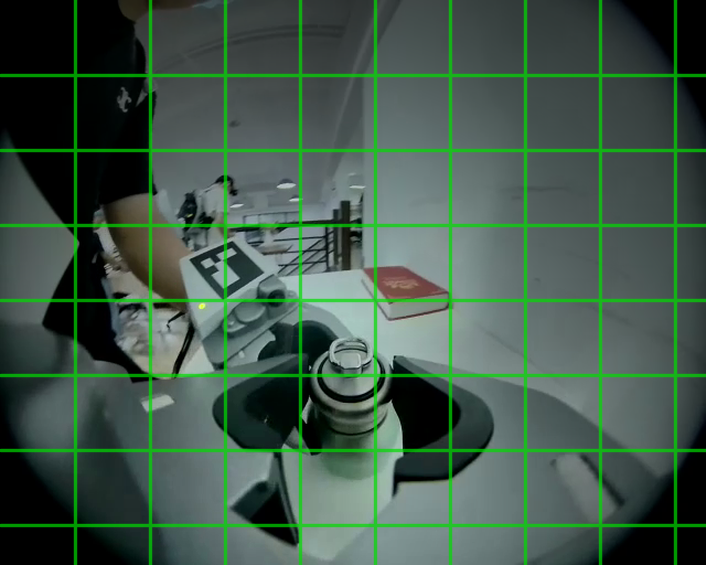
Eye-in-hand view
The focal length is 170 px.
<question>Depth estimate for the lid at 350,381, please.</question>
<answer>Approximately 8.0 centimeters.</answer>
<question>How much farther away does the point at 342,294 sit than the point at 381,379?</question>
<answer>Approximately 41.4 centimeters.</answer>
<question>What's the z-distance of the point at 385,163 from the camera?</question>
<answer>Approximately 64.0 centimeters.</answer>
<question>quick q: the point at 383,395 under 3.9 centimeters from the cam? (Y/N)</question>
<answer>N.</answer>
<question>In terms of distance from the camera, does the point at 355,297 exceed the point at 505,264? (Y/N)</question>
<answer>Y.</answer>
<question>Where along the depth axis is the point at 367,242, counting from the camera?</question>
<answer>Approximately 97.4 centimeters.</answer>
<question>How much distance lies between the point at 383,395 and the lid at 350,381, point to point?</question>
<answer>Approximately 2.6 centimeters.</answer>
